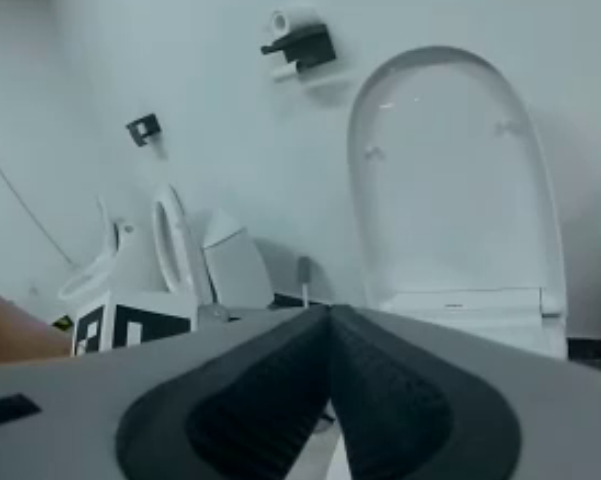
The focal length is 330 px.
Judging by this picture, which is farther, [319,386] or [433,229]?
[433,229]

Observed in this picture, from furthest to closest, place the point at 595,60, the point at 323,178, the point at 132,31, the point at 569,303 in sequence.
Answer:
the point at 132,31
the point at 323,178
the point at 569,303
the point at 595,60

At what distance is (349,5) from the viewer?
0.659 meters

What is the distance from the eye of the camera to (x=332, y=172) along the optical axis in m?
1.015

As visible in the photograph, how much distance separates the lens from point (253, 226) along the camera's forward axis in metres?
1.494

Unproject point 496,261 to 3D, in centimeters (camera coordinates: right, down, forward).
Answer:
(37.2, 5.8, 59.0)

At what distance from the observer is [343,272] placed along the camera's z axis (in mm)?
1272

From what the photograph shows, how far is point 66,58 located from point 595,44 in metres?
3.197

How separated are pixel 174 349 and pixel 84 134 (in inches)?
114.59

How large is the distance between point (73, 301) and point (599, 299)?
236.5cm

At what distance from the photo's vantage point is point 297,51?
0.763m

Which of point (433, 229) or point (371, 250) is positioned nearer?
point (433, 229)

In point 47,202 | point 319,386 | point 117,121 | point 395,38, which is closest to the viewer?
point 319,386

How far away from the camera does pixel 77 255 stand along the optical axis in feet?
7.965

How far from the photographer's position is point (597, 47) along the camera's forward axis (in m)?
0.405

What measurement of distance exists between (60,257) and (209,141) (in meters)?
1.858

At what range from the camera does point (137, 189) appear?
2.281 metres

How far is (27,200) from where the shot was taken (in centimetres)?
214.8

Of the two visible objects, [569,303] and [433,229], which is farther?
[569,303]

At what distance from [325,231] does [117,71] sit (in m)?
1.529

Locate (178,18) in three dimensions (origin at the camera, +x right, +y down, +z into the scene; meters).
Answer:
(-0.504, -0.832, 1.068)

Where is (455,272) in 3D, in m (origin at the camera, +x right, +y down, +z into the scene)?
(0.309, 0.077, 0.646)

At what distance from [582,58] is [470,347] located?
697mm
